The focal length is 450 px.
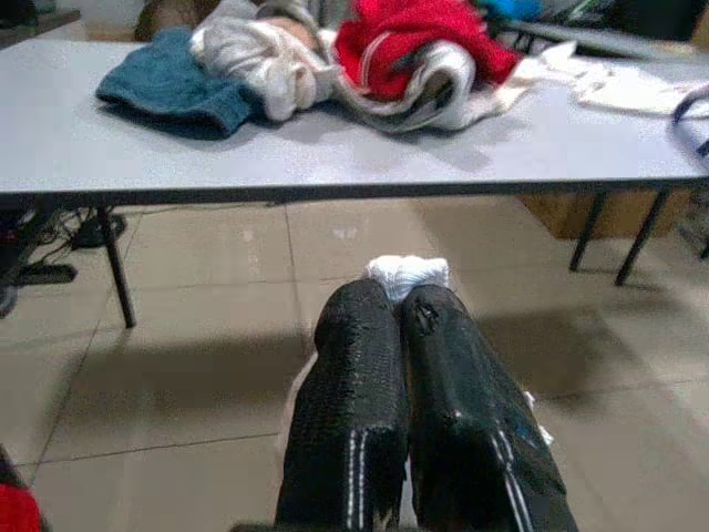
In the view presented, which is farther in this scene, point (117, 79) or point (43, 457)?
point (43, 457)

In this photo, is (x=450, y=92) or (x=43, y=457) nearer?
(x=450, y=92)

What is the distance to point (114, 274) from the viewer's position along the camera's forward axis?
3.393 ft

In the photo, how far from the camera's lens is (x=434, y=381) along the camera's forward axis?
0.064 m

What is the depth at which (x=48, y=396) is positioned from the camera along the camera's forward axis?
94.5 centimetres

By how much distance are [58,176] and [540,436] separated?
1.415ft

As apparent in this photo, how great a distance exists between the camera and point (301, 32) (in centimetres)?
53.7

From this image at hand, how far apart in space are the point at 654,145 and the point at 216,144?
20.16 inches

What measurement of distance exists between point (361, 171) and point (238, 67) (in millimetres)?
191

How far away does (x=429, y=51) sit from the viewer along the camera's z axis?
1.553 ft

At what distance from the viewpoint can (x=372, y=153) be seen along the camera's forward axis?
17.93 inches

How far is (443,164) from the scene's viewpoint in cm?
44.9

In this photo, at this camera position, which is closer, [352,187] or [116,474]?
[352,187]

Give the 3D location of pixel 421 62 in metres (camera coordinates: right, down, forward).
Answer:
(0.067, -0.213, 0.475)

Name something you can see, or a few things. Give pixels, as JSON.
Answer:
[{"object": "floor", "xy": [199, 331]}]

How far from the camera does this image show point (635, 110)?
663mm

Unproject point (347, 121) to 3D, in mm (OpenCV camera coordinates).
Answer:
(-13, -167, 524)

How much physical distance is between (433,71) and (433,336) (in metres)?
0.420
